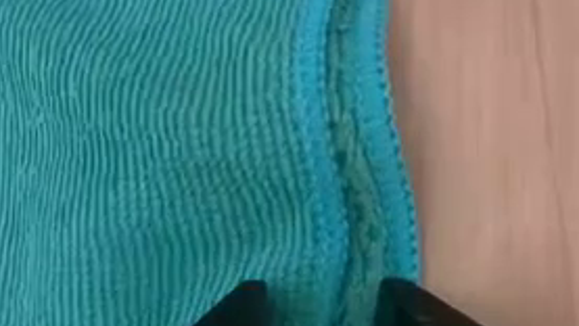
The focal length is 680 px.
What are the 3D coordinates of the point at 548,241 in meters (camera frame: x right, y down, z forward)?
(0.041, 0.013, 0.110)

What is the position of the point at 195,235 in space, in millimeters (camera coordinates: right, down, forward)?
(-17, 13, 122)

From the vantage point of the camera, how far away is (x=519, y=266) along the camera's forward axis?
0.110 metres

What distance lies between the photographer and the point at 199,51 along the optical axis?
0.428 ft

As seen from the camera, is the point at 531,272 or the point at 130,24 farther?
the point at 130,24

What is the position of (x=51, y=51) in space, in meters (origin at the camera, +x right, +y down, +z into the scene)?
(-0.049, -0.023, 0.139)

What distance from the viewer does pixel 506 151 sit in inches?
4.53

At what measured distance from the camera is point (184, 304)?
120mm

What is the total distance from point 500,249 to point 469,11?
42 millimetres

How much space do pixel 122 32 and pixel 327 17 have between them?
42 millimetres

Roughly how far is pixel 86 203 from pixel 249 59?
0.137ft

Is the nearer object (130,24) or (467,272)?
(467,272)

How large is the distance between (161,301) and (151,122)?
1.34 inches

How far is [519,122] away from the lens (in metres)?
0.116

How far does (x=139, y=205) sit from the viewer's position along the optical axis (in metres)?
0.126

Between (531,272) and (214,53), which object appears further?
(214,53)

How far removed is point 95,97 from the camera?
0.438 ft

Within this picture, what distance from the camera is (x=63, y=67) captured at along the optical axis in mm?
137

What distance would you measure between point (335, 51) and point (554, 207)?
0.047 m

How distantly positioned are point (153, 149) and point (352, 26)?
0.043 m

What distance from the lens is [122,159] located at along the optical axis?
0.129 m
